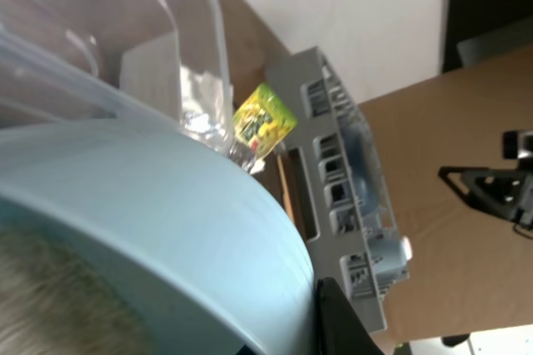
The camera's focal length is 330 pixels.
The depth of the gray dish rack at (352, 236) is 18.8 in.
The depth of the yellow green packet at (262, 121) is 13.3 in.
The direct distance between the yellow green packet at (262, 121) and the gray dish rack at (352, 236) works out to 9.1 in.
